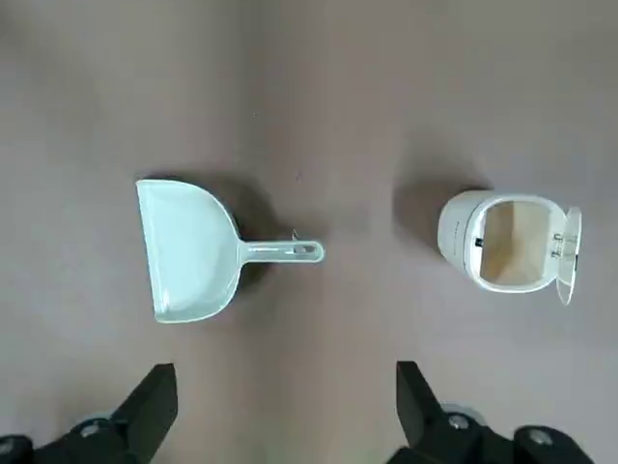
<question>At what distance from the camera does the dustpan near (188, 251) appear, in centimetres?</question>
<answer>61.1</answer>
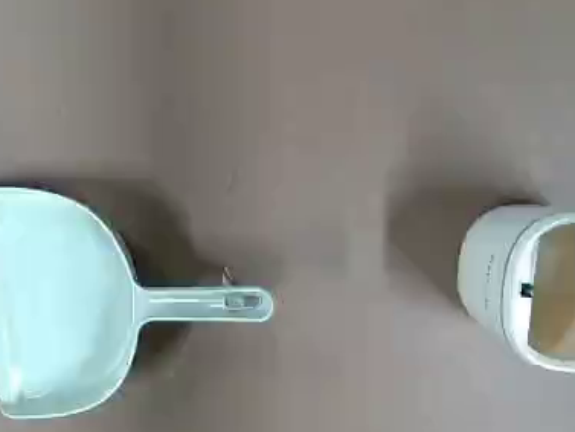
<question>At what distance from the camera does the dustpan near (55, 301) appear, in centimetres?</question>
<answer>57.7</answer>
